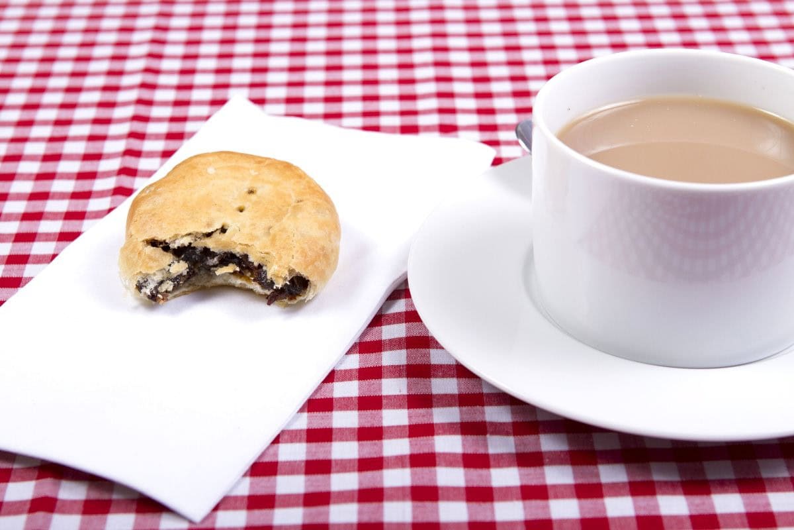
Depth estimate for the pastry crust located at (231, 226), please.
=> 410 mm
The pastry crust located at (231, 226) — how long is it?
=> 70 mm
